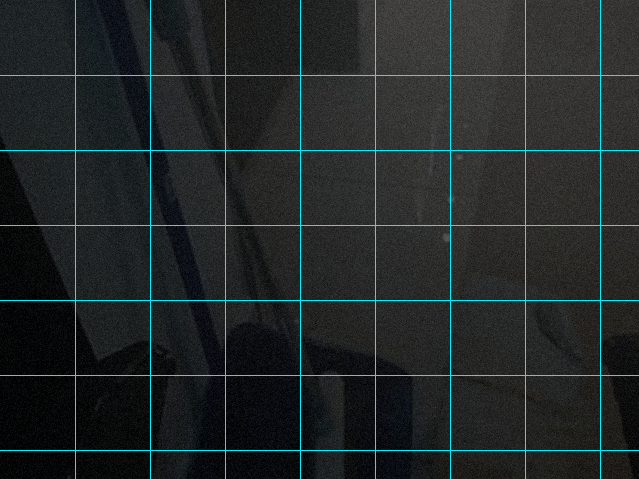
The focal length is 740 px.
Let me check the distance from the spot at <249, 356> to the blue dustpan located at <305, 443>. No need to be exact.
about 5in
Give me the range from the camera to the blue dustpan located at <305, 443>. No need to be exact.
about 35in
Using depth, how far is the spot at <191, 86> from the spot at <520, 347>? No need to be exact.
about 20in
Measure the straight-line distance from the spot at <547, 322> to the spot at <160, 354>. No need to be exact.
about 4in
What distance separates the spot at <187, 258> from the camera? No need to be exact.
about 31in
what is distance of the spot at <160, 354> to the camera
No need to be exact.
about 4in
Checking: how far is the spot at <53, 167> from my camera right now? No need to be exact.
about 22in
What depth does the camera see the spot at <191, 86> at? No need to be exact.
about 25in
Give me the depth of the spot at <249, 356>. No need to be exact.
about 37in
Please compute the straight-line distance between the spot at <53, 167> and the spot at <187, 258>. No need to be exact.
about 10in
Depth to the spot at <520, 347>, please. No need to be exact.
about 7in
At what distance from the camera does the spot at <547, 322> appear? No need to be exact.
about 7in
